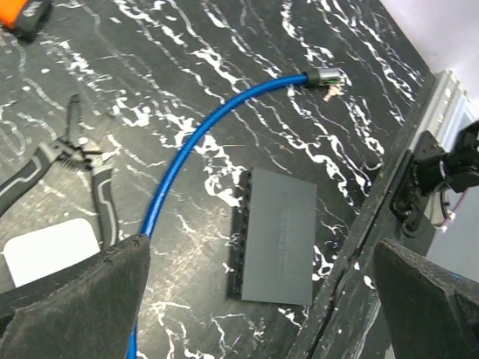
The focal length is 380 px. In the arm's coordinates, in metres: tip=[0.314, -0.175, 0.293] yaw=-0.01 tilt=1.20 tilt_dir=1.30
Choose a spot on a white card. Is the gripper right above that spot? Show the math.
White card: at (47, 250)
Going straight down, the gripper lands at: (109, 272)
Error right in the image ≈ -0.058 m
Error up in the image ≈ 0.015 m
Image right, in the arm's axes = (cos(yaw), sin(yaw)) = (cos(-0.01), sin(-0.01)) = (1.000, -0.010)
Image up, in the arm's axes = (-sin(yaw), cos(yaw)) = (0.010, 1.000)
Move = error right × image right + error up × image up = -0.058 × (1.000, -0.010) + 0.015 × (0.010, 1.000) = (-0.058, 0.016) m
Target = tip + move = (0.314, -0.175) + (-0.058, 0.016) = (0.256, -0.159) m
Length of the move = √((-0.058)² + 0.016²) = 0.060 m
Lined up (within 0.02 m)? 0.060 ≥ 0.02, so no
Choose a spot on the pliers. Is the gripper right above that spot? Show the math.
Pliers: at (72, 149)
Going straight down, the gripper lands at: (109, 272)
Error right in the image ≈ -0.047 m
Error up in the image ≈ 0.117 m
Image right, in the arm's axes = (cos(yaw), sin(yaw)) = (cos(-0.01), sin(-0.01)) = (1.000, -0.010)
Image up, in the arm's axes = (-sin(yaw), cos(yaw)) = (0.010, 1.000)
Move = error right × image right + error up × image up = -0.047 × (1.000, -0.010) + 0.117 × (0.010, 1.000) = (-0.046, 0.117) m
Target = tip + move = (0.314, -0.175) + (-0.046, 0.117) = (0.268, -0.058) m
Length of the move = √((-0.046)² + 0.117²) = 0.126 m
Lined up (within 0.02 m)? 0.126 ≥ 0.02, so no
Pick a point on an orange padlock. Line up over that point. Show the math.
Orange padlock: at (17, 5)
Going straight down, the gripper lands at: (109, 272)
Error right in the image ≈ -0.111 m
Error up in the image ≈ 0.241 m
Image right, in the arm's axes = (cos(yaw), sin(yaw)) = (cos(-0.01), sin(-0.01)) = (1.000, -0.010)
Image up, in the arm's axes = (-sin(yaw), cos(yaw)) = (0.010, 1.000)
Move = error right × image right + error up × image up = -0.111 × (1.000, -0.010) + 0.241 × (0.010, 1.000) = (-0.109, 0.242) m
Target = tip + move = (0.314, -0.175) + (-0.109, 0.242) = (0.205, 0.067) m
Length of the move = √((-0.109)² + 0.242²) = 0.265 m
Lined up before the move (within 0.02 m)? 0.265 ≥ 0.02, so no
